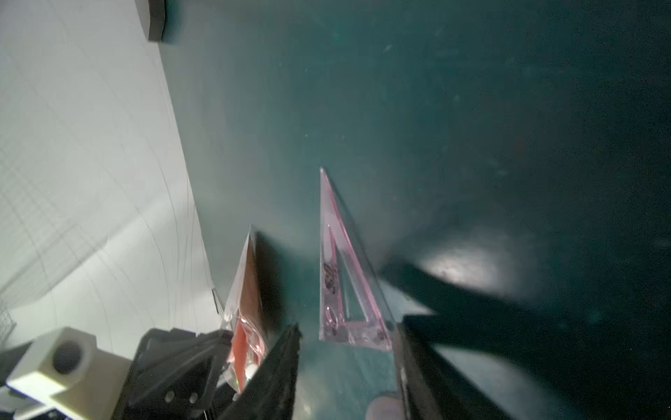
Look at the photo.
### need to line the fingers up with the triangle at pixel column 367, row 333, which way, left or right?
Right.

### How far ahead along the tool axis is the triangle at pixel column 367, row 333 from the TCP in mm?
About 11 millimetres.

